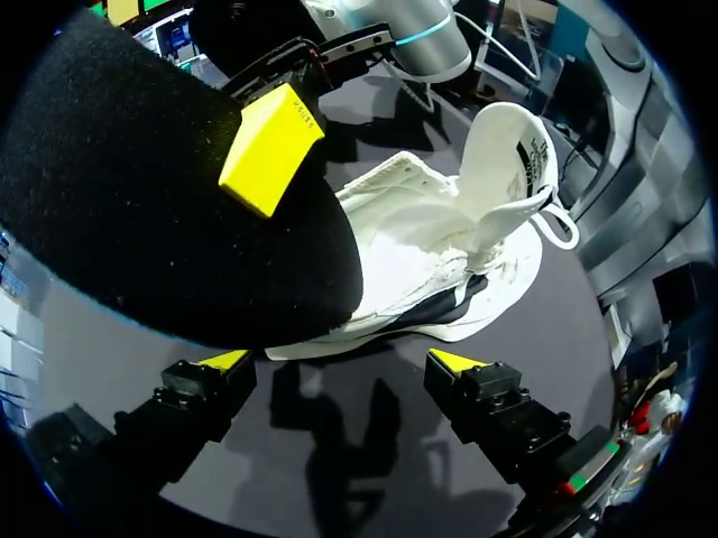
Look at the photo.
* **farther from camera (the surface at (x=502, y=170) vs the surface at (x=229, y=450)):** surface at (x=229, y=450)
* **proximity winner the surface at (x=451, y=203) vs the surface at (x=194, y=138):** surface at (x=194, y=138)
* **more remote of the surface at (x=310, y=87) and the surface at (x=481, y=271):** surface at (x=481, y=271)
